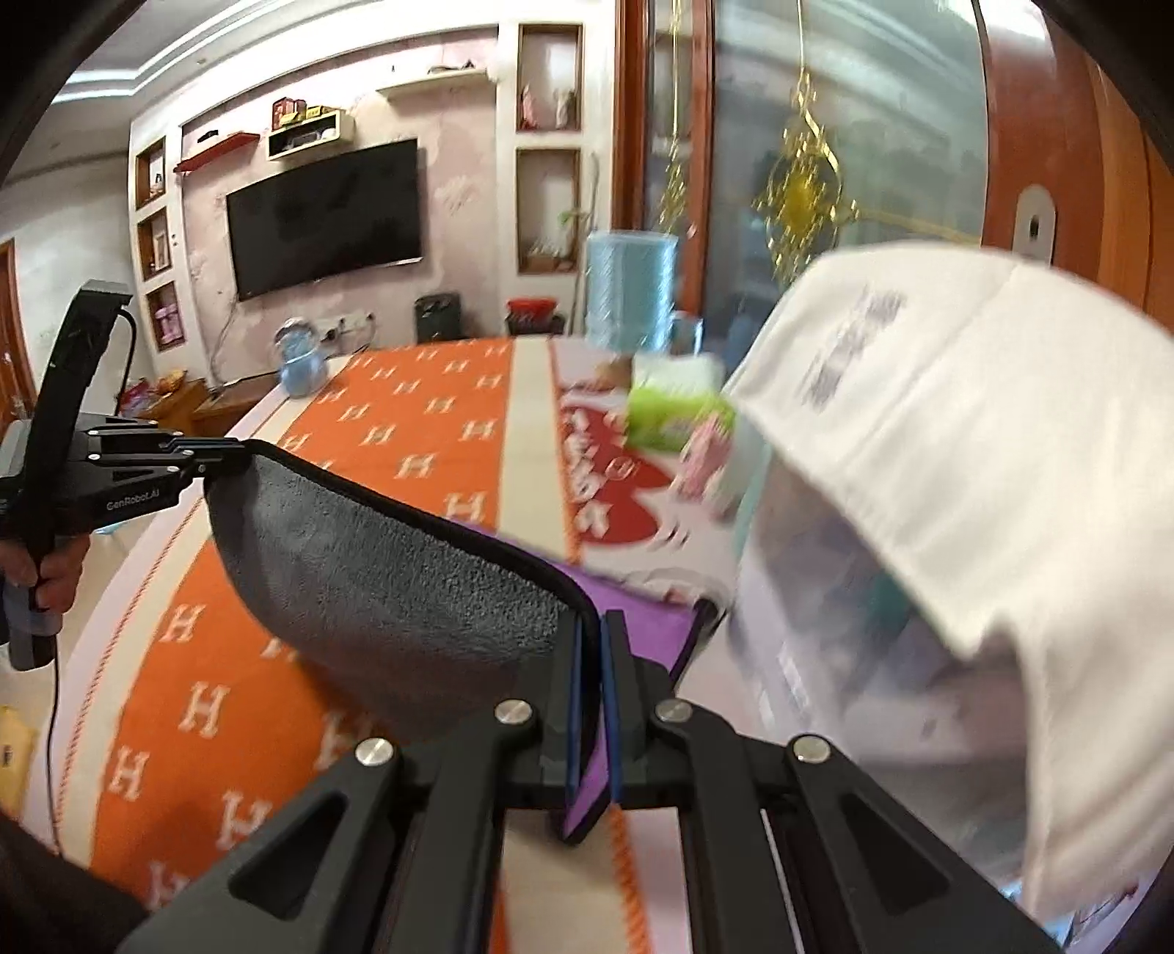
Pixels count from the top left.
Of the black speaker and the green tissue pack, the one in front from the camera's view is the green tissue pack.
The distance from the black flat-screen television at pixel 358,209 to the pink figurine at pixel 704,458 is 2142 mm.
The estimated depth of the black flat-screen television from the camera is 1580 mm.
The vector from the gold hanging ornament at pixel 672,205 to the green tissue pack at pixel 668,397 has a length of 820 mm.
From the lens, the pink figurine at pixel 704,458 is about 436 mm away.
